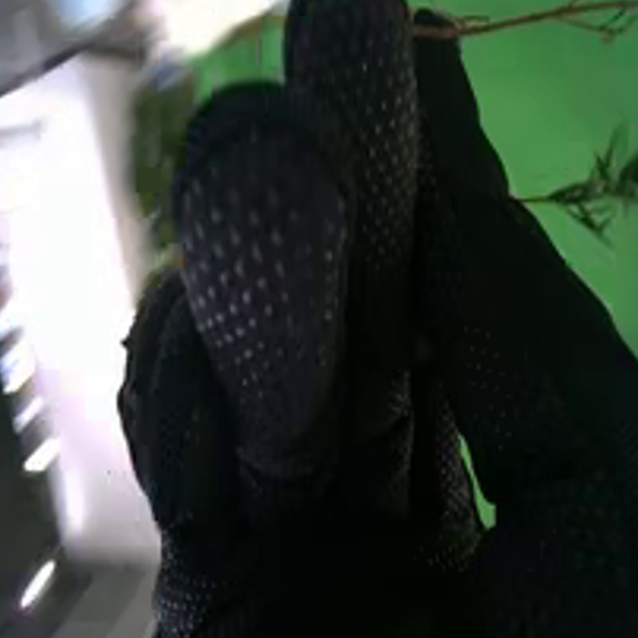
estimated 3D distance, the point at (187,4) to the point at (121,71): 3.2 metres
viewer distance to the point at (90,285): 2.9 metres
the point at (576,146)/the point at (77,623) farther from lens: the point at (77,623)
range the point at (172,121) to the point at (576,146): 2.7 metres
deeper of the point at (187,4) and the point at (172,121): the point at (172,121)
